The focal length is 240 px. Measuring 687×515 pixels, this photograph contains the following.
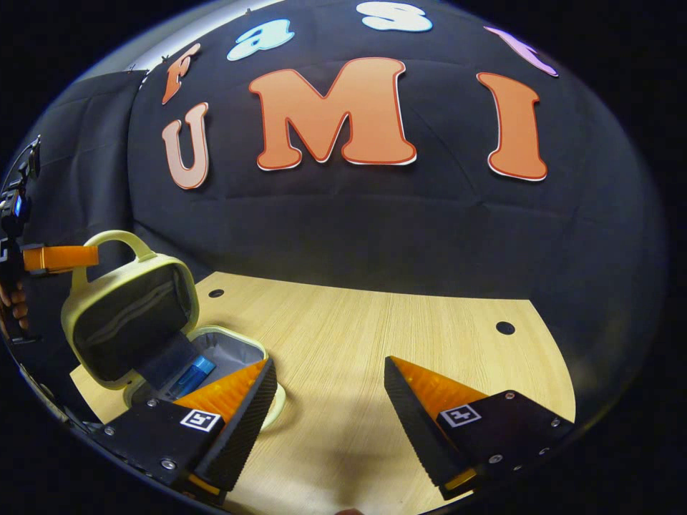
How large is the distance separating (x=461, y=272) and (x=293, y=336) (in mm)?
409

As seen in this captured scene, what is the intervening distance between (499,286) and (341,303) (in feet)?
1.328

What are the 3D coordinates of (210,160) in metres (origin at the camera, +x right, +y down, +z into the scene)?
(-0.348, -0.301, 0.482)

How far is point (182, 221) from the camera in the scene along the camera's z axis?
0.636 metres

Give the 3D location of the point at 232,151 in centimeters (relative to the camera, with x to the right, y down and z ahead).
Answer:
(-26.9, -30.4, 45.9)

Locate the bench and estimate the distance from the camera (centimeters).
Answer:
(407, 336), 43.0 centimeters

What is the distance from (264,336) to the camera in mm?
446

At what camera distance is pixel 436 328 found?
17.37 inches

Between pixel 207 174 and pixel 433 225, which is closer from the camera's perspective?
pixel 433 225

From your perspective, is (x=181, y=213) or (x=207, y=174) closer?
(x=207, y=174)

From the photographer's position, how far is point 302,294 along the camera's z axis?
0.600 metres

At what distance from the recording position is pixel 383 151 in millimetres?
379

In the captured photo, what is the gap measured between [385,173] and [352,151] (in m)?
0.078

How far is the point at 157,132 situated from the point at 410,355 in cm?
104.1

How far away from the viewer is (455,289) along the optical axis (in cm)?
51.0

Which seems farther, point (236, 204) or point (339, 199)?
point (236, 204)

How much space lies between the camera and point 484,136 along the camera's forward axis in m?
0.298

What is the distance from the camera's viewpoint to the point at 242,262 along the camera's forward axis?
2.165 feet
